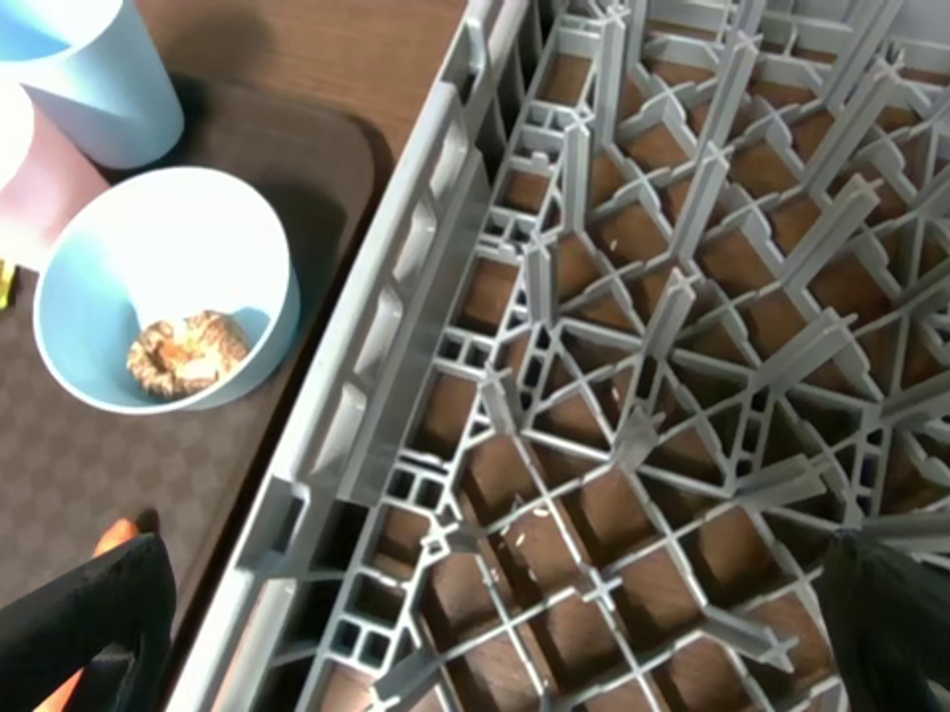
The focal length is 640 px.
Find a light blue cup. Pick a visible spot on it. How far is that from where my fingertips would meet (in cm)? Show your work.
Where the fingertips would meet: at (498, 588), depth ≈ 9.5 cm
Light blue cup: at (171, 250), depth ≈ 32.5 cm
Forward = object depth - fingertip depth = 32.5 - 9.5 = 23.0 cm
Right of the fingertips ≈ -16.7 cm
Down from the fingertips ≈ -8.7 cm
Straight-line distance = sqrt(forward^2 + right^2 + down^2) = sqrt(23.0^2 + (-16.7)^2 + (-8.7)^2) = 29.7 cm
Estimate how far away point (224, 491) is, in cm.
30.3
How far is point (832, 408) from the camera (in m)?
0.283
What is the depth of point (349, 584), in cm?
27.7
